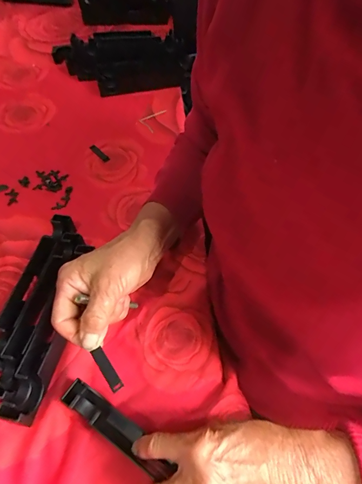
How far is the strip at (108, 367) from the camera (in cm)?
27.9
